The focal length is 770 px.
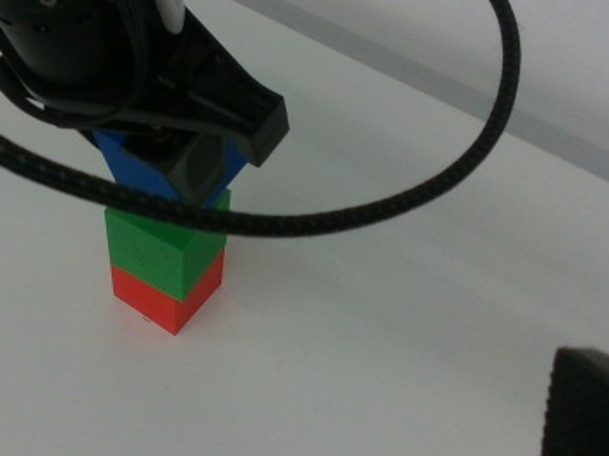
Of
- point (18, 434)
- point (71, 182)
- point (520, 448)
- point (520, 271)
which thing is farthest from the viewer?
point (520, 271)

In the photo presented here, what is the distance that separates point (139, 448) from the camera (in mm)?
427

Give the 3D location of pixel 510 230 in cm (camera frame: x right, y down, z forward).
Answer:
(14.3, 0.2, 56.8)

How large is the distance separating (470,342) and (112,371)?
225 mm

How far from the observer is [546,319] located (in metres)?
0.524

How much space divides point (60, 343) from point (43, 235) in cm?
8.2

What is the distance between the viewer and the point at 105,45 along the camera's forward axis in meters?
0.259

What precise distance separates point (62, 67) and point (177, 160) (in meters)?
0.065

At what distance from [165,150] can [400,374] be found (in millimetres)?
238

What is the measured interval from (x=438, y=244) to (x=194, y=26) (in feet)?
1.048

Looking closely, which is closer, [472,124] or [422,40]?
[472,124]

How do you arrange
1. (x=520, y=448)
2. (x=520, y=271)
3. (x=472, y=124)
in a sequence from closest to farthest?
(x=520, y=448) → (x=520, y=271) → (x=472, y=124)

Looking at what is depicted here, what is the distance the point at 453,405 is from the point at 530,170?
0.214 meters

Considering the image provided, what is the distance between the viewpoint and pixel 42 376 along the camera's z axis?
1.449 ft

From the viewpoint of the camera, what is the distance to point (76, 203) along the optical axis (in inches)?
20.47

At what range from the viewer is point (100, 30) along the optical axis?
0.253 meters

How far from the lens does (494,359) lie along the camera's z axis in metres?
0.501

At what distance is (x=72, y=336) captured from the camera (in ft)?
1.510

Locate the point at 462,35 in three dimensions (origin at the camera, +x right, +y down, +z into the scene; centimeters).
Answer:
(13.3, -16.4, 68.5)

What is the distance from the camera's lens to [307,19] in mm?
738

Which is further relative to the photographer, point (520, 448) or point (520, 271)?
point (520, 271)

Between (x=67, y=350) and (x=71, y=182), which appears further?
(x=67, y=350)

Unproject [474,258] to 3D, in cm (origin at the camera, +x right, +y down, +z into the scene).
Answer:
(11.5, 2.1, 54.8)
